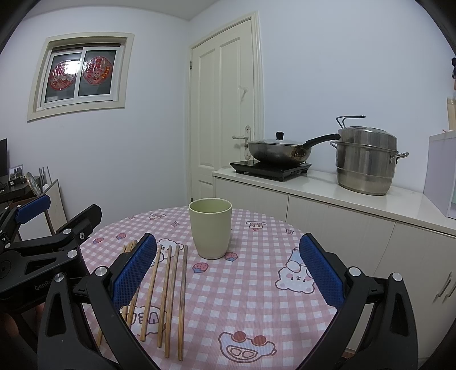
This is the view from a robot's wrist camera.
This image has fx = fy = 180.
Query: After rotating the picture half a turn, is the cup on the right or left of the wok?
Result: right
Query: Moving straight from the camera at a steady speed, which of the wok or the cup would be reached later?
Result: the wok
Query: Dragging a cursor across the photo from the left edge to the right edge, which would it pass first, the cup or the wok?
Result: the cup
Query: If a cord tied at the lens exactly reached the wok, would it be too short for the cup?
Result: no
